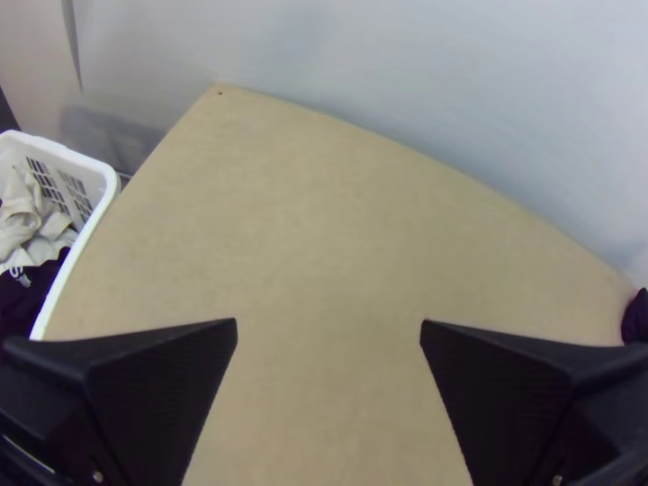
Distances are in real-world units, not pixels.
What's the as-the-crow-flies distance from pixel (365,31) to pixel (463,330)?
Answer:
~40.5 cm
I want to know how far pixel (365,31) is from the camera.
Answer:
~34.4 cm
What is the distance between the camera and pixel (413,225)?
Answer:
~40.0 cm
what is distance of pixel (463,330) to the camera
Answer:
~8.2 cm
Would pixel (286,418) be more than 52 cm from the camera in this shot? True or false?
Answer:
false
